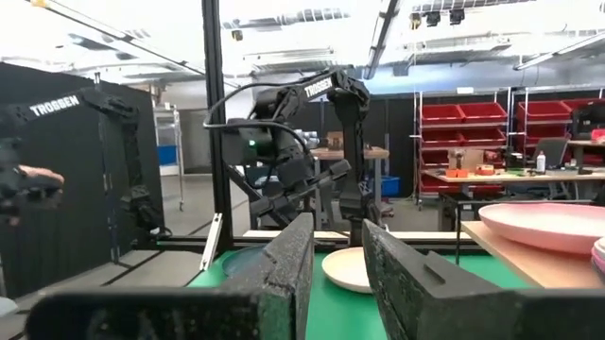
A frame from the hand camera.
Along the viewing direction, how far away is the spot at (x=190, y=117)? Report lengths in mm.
That's 4947 mm.
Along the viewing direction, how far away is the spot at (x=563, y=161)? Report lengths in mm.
That's 3126 mm.
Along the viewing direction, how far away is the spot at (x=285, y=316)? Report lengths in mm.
That's 55 mm.
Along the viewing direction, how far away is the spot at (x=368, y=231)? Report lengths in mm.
That's 95 mm.
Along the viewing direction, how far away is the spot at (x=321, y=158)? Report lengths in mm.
That's 2673 mm.
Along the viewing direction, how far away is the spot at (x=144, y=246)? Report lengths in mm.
That's 843 mm.
